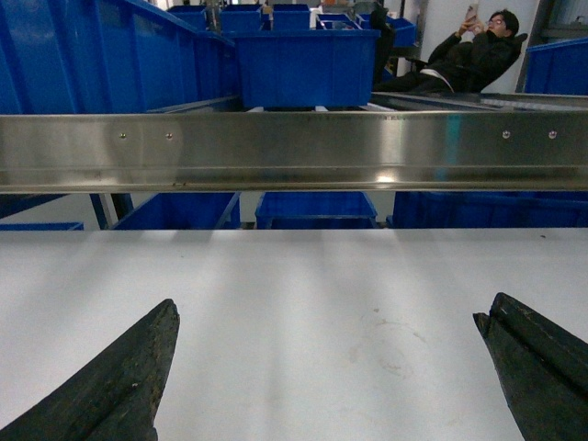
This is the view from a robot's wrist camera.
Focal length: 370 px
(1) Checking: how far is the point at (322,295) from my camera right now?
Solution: 17.1 inches
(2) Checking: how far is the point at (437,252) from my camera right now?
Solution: 20.1 inches
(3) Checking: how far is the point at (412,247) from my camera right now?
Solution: 20.5 inches
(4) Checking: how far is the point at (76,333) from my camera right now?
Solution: 15.1 inches
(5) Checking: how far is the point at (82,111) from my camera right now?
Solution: 17.9 inches
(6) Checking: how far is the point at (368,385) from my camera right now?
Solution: 12.9 inches
